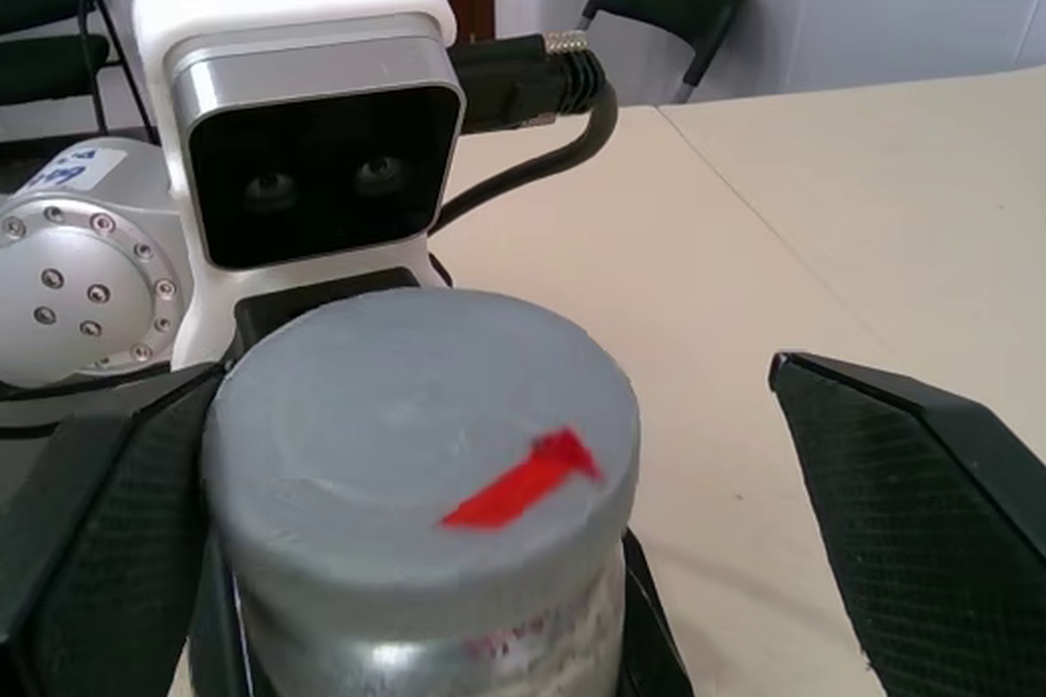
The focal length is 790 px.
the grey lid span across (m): 0.045
